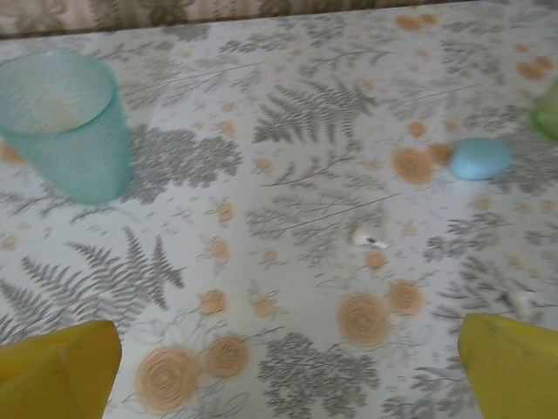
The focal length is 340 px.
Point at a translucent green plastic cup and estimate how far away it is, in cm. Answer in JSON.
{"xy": [63, 121], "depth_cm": 24.7}
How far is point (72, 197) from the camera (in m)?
0.266
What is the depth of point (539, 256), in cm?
31.7
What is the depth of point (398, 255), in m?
0.297
